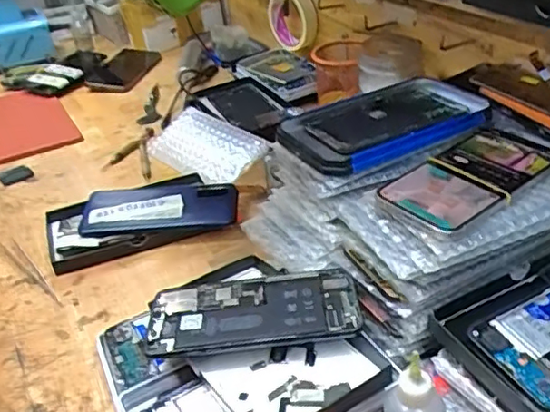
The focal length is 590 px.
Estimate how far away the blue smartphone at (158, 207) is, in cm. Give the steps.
Opposite edges: (82, 215), (237, 203)
Real size parallel to the image plane ≈ 16.9 cm
Apparent size = √((237 - 82)² + (215 - 203)²) = 155 px
Distance = focal length · real size / apparent size = 590 · 16.9 / 155 = 64.3 cm
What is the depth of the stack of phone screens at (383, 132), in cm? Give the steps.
Opposite edges: (293, 154), (474, 95)
Real size parallel to the image plane ≈ 16.6 cm
Apparent size = √((474 - 293)² + (154 - 95)²) = 190 px
Distance = focal length · real size / apparent size = 590 · 16.6 / 190 = 51.5 cm
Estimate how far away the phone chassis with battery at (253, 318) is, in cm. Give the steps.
Opposite edges: (148, 325), (359, 302)
Real size parallel to the image plane ≈ 16.0 cm
Apparent size = √((359 - 148)² + (325 - 302)²) = 212 px
Distance = focal length · real size / apparent size = 590 · 16.0 / 212 = 44.5 cm
